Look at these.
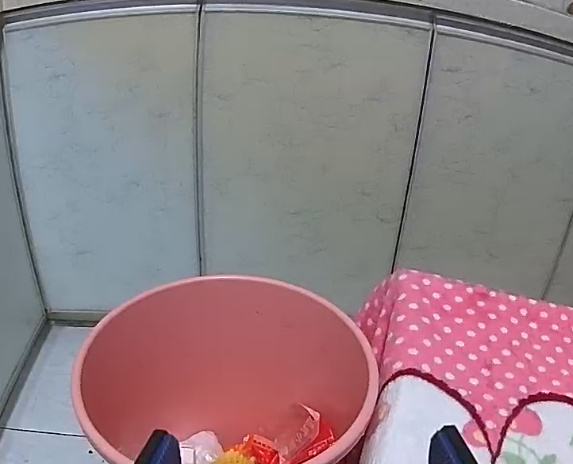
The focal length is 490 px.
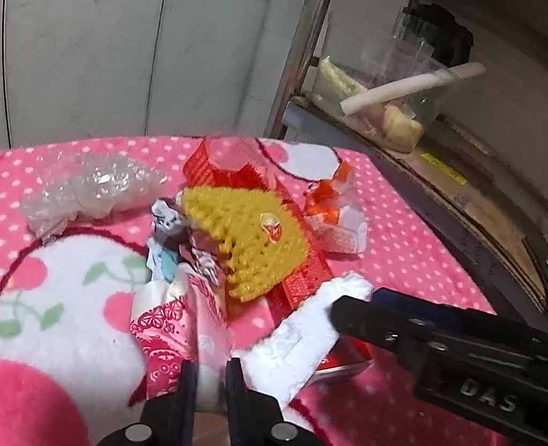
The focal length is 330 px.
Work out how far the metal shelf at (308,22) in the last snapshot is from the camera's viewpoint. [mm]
462

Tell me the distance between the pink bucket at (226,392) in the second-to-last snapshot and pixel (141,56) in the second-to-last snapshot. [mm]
602

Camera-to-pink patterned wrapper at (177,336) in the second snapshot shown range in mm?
121

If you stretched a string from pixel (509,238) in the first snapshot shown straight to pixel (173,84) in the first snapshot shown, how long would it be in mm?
739

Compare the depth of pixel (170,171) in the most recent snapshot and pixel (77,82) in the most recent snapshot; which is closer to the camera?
pixel (170,171) in the most recent snapshot

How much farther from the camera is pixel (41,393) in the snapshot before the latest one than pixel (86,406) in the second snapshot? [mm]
762

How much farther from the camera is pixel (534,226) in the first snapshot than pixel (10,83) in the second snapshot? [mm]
446

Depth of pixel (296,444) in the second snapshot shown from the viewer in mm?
66

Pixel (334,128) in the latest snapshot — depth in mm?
489

